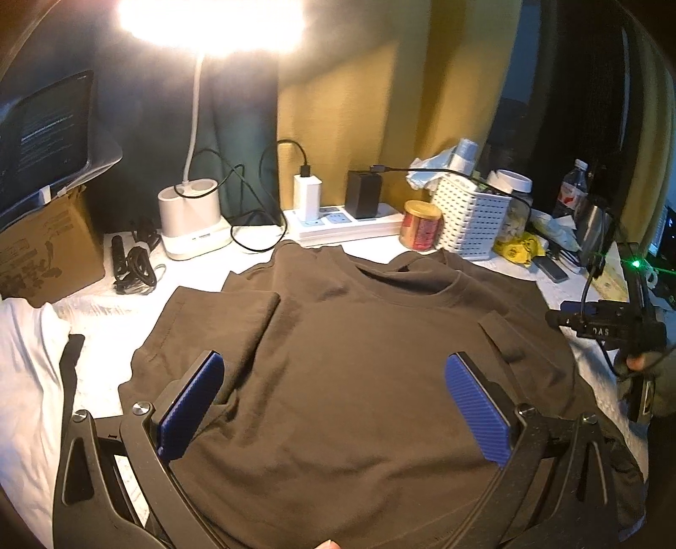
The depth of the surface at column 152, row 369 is 7 inches.
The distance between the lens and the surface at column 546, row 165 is 23 inches.
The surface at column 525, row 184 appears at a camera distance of 12 inches.
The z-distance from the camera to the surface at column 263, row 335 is 9 inches.
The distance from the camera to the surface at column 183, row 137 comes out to 10 inches.
